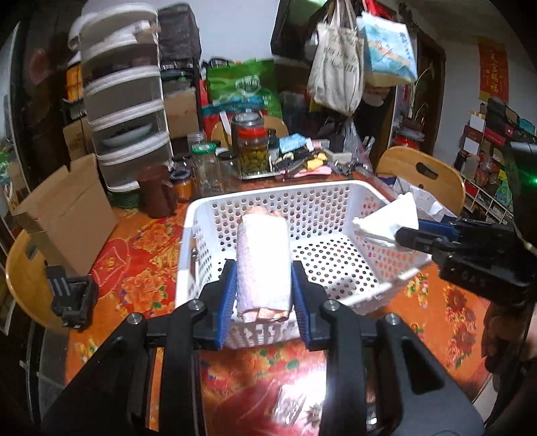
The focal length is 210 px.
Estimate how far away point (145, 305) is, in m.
0.281
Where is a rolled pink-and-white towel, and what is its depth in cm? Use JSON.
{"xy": [263, 258], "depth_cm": 11.4}
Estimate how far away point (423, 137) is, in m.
1.581
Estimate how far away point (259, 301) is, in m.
0.099
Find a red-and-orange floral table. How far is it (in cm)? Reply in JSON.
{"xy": [134, 275], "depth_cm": 33.1}
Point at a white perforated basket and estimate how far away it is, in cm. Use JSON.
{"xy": [201, 214], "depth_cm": 30.6}
